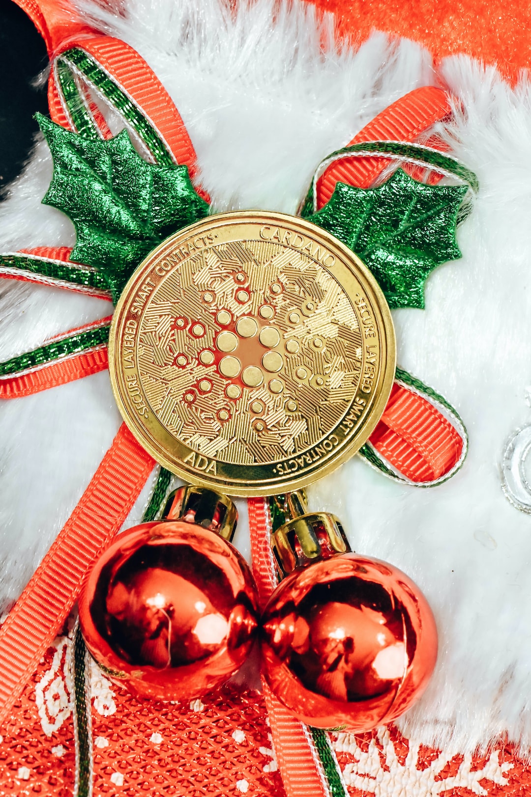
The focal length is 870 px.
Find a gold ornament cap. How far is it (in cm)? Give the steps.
Location: (307, 536)
Edges: (275, 556), (337, 518)
Size in pixels = √((337 - 275)² + (556 - 518)²) = 73 px
Physical size ≈ 1.0 cm
Depth = focal length × physical size / size in pixels = 870 × 1.0 / 73 = 11.9 cm
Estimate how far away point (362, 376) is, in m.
0.12
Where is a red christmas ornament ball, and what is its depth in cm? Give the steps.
Location: (170, 610)
Edges: (148, 696), (192, 524)
Size in pixels = √((192 - 148)² + (696 - 524)²) = 178 px
Physical size ≈ 2.3 cm
Depth = focal length × physical size / size in pixels = 870 × 2.3 / 178 = 11.2 cm
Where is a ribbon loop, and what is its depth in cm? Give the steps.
Location: (121, 95)
Edges: (57, 55), (208, 200)
Size in pixels = √((208 - 57)² + (200 - 55)²) = 209 px
Physical size ≈ 3.2 cm
Depth = focal length × physical size / size in pixels = 870 × 3.2 / 209 = 13.3 cm
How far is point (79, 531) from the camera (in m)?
0.13
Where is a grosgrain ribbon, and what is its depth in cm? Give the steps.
Location: (385, 129)
Edges: (316, 207), (442, 91)
Size in pixels = √((442 - 316)² + (207 - 91)²) = 171 px
Physical size ≈ 2.6 cm
Depth = focal length × physical size / size in pixels = 870 × 2.6 / 171 = 13.2 cm
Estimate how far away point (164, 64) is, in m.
0.13
